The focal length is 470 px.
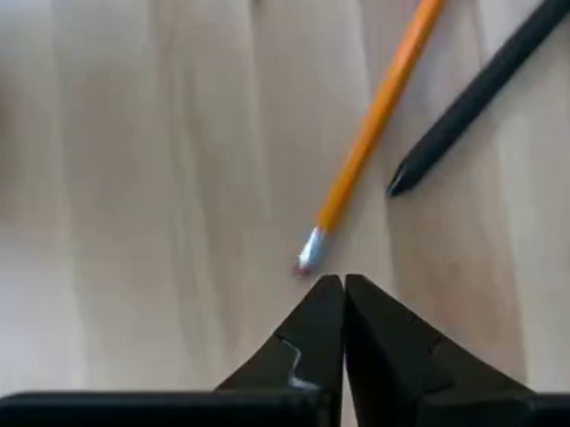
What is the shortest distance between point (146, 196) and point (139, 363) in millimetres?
71

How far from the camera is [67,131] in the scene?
21.1 cm

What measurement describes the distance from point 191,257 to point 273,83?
3.07 inches

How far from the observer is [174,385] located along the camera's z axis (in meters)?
0.197

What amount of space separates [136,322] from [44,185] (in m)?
0.074

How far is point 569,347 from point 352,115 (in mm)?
116

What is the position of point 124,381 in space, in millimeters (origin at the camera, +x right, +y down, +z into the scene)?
(-68, 71, 202)

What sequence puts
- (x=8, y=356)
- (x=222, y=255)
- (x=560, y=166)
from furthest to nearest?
(x=8, y=356) > (x=222, y=255) > (x=560, y=166)

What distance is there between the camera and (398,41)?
0.179m

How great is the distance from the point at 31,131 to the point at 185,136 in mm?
74

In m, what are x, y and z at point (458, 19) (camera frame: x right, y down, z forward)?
(0.065, -0.073, 0.174)

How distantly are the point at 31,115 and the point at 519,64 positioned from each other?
20.4 cm

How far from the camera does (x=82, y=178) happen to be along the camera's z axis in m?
0.209

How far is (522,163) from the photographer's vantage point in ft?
0.550

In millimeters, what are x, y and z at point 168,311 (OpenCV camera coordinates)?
(-48, 41, 198)

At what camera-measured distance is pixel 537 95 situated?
0.167 meters

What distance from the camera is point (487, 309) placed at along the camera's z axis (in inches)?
6.65

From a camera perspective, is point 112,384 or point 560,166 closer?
point 560,166

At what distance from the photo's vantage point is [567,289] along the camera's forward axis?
6.41 inches

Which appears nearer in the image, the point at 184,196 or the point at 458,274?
the point at 458,274

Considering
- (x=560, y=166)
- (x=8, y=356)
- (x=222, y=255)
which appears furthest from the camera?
(x=8, y=356)

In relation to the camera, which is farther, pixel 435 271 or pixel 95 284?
pixel 95 284

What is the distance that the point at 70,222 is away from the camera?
8.26 inches
